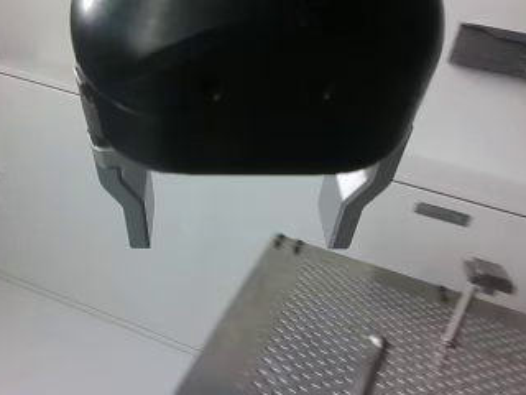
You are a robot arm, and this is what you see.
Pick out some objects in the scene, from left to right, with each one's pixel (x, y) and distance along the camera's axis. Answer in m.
metal handle tool: [367, 371]; 0.299 m
metal handle tool: [485, 277]; 0.522 m

